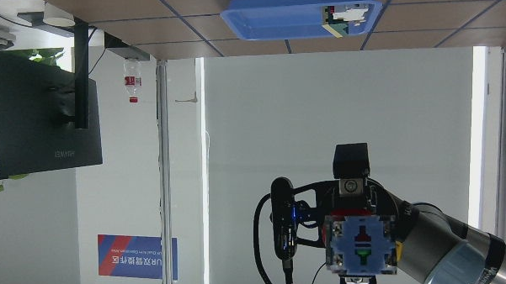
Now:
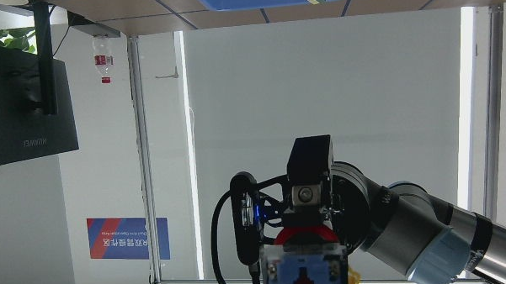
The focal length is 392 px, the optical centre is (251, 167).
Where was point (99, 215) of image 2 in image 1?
[111, 232]
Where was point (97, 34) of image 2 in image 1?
[128, 56]
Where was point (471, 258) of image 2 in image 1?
[485, 275]
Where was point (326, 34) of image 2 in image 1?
[342, 67]
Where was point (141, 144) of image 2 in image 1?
[162, 162]
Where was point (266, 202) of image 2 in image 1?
[301, 206]
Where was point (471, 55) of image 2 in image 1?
[483, 93]
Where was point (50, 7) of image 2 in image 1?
[91, 30]
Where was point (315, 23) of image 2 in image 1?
[331, 57]
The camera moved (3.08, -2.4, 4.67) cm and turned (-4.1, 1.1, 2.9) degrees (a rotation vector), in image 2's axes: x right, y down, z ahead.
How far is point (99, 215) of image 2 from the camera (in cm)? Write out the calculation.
Same point in image 1: (111, 232)
Lens distortion: small
With the camera's turn undone = (111, 232) rotated by (4.1, -1.1, -2.9) degrees = (107, 211)
Shift in x = 107 - 99 = 8 px, too small to triangulate
Depth ≈ 271.8 cm
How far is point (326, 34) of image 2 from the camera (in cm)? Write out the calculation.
Same point in image 1: (342, 67)
Lens distortion: small
With the camera's turn undone = (342, 67) rotated by (4.1, -1.1, -2.9) degrees = (330, 33)
Shift in x = 330 - 326 = 4 px, too small to triangulate
Depth ≈ 237.4 cm
